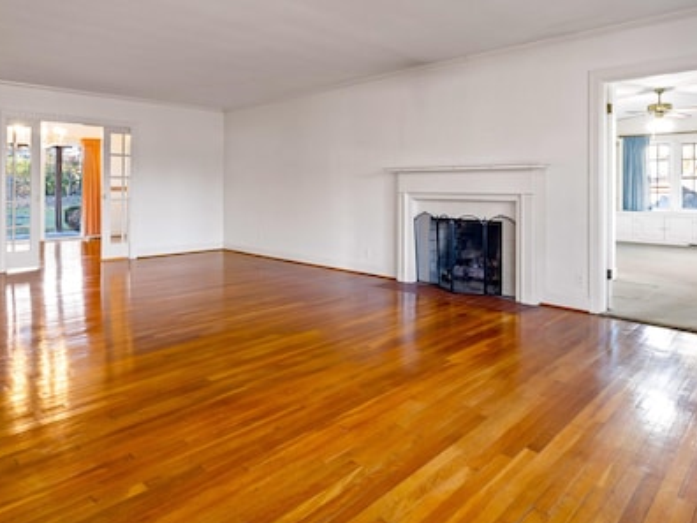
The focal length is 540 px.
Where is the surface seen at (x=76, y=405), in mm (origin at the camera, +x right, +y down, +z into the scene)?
(-1431, 757, 2833)

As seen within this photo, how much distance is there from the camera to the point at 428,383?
3210 millimetres

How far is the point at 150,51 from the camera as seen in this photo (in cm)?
552

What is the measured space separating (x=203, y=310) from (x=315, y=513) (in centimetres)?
340

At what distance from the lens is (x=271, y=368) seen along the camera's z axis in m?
3.46

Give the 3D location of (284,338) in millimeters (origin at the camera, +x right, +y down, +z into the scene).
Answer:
(-494, 591, 4144)

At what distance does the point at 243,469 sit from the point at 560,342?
2.74 meters

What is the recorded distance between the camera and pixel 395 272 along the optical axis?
266 inches

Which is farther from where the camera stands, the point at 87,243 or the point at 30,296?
the point at 87,243

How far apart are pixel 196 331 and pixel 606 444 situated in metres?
3.03

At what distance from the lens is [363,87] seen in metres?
6.97

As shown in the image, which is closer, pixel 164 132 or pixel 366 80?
pixel 366 80

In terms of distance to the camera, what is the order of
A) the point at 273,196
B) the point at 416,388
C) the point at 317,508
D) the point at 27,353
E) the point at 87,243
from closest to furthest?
the point at 317,508
the point at 416,388
the point at 27,353
the point at 273,196
the point at 87,243

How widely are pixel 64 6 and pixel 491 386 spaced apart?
4.20 metres

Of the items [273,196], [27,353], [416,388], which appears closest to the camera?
[416,388]

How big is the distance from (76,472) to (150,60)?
4.94m

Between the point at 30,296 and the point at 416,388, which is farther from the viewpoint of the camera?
the point at 30,296

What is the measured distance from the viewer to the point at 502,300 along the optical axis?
5.58 metres

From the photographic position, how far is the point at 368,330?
4400 millimetres

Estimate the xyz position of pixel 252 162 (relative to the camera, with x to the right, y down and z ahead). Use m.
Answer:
(-1.61, -1.66, 8.99)

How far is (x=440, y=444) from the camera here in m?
2.45

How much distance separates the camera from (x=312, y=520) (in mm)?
1881

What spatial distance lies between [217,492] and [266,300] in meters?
3.56
